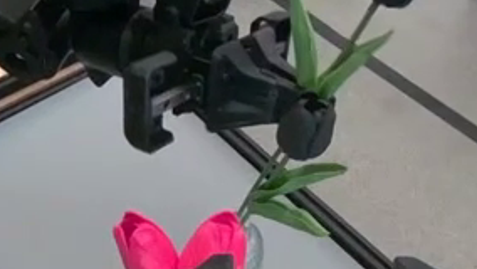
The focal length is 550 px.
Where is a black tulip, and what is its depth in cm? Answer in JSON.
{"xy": [306, 125], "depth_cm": 32.9}
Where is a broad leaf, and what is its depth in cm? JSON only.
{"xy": [276, 210], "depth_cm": 39.5}
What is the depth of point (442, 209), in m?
1.736
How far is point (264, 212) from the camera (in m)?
0.397
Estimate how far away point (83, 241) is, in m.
0.614
